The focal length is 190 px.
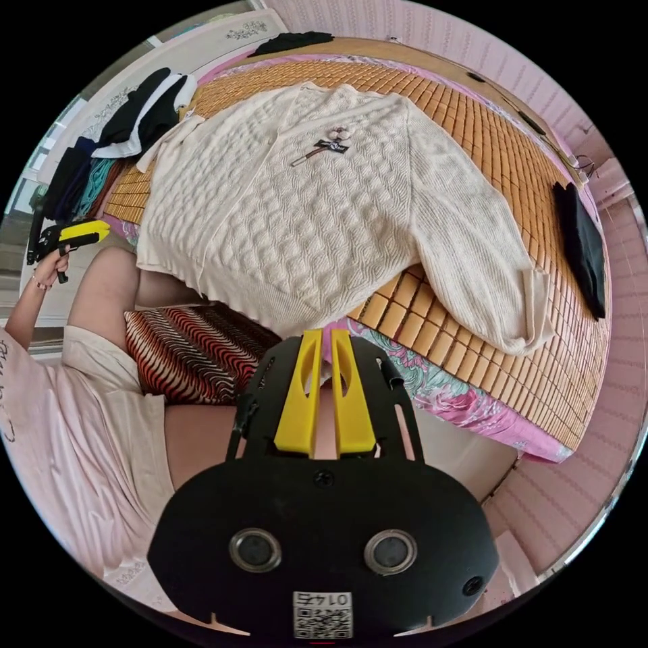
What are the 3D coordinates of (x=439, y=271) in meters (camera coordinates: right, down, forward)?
(0.140, -0.073, 0.205)

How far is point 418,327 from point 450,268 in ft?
0.289

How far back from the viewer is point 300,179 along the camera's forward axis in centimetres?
24.0

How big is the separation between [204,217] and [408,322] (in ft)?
1.222

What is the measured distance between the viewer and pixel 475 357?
0.224 metres

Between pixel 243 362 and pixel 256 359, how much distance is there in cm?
4.0

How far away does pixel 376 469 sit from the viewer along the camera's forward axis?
0.046 m

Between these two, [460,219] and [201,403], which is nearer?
[460,219]

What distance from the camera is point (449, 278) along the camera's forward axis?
8.16 inches

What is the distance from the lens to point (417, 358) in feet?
0.794

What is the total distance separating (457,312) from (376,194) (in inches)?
7.69

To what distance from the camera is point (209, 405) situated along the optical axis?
0.293m

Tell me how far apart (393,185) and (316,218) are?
0.123 m

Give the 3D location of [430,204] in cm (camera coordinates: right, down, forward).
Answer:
(14.7, -17.7, 20.9)

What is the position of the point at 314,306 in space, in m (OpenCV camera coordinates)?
(-0.015, -0.031, 0.244)

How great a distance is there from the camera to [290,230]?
0.245 metres

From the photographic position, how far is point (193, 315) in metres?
0.481

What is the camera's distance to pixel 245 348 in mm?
468

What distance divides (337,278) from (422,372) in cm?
17.5
